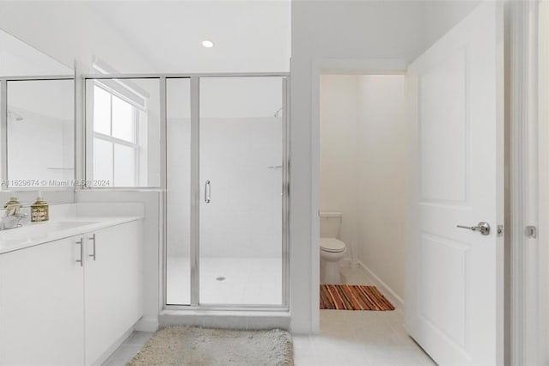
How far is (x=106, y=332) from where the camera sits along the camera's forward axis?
1707 millimetres

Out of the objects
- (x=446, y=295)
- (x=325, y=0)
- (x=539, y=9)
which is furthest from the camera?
(x=325, y=0)

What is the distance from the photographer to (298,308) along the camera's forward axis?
2.14 m

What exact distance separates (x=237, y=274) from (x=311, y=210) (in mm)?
783

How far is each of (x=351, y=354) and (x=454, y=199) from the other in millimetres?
1189

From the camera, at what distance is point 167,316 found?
2155 mm

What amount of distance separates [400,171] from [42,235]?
8.80 feet

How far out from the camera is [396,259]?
2730 mm

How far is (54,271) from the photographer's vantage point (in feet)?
4.37

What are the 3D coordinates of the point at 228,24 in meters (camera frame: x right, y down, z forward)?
(-0.44, -1.52, 2.76)

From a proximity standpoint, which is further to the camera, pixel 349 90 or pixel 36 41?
pixel 349 90

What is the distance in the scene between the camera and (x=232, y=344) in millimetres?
1942

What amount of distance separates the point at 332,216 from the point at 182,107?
229 cm

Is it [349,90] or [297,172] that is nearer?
[297,172]

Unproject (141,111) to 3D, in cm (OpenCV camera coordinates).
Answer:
(-106, -57, 229)

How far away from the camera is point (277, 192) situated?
2.28 meters

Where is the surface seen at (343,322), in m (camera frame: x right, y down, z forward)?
(0.55, 1.13, 2.33)

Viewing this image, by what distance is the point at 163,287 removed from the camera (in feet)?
7.33

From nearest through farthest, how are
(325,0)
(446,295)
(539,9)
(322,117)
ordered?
(539,9) → (446,295) → (325,0) → (322,117)

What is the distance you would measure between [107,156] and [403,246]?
104 inches

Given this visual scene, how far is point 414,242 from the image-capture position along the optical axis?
6.64 feet

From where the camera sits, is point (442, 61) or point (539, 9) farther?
point (442, 61)

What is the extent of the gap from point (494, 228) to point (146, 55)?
11.8ft
